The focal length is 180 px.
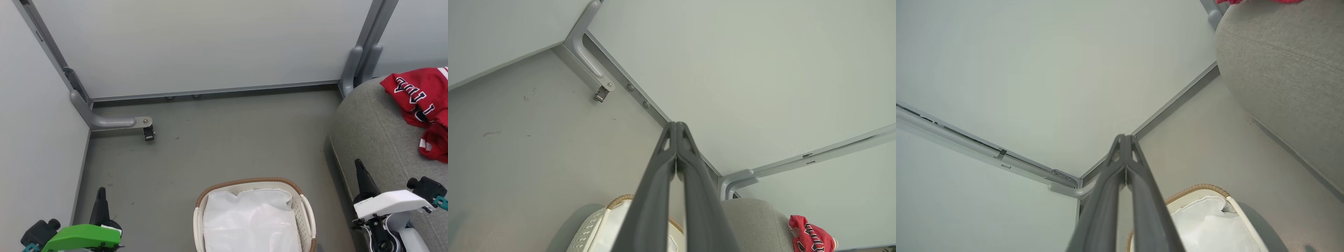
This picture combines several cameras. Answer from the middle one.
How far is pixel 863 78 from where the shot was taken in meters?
0.49

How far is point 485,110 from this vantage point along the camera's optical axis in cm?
35.6

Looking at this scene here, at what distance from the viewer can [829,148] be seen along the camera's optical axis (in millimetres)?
688

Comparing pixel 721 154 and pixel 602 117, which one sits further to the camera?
pixel 721 154

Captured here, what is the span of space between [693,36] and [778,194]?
2.803 feet

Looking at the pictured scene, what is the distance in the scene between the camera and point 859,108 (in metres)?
0.56

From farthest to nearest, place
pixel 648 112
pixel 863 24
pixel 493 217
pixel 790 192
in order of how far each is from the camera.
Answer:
pixel 790 192
pixel 648 112
pixel 863 24
pixel 493 217

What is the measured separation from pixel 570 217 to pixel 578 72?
416 mm

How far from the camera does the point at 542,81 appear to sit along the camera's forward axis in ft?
1.53

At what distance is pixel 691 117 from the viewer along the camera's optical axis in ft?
2.37

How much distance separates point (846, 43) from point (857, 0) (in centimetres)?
10.6

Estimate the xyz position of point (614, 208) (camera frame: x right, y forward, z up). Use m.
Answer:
(-0.121, 0.382, -0.174)

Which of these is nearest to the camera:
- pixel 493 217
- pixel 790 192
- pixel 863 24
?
pixel 493 217

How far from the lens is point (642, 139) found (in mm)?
688

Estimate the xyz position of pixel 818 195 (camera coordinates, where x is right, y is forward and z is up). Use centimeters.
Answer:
(69.6, 84.5, -32.8)

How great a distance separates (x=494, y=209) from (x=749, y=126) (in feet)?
2.44

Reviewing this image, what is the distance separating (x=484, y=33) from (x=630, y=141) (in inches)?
17.87

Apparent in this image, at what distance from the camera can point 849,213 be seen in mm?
877

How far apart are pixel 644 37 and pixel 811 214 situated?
1174 mm

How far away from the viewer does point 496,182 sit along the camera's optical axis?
1.091 feet

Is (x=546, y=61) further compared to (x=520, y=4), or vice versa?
(x=546, y=61)

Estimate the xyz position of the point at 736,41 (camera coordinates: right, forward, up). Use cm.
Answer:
(18.6, 50.9, 24.3)

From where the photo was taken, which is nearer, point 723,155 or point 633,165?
point 633,165
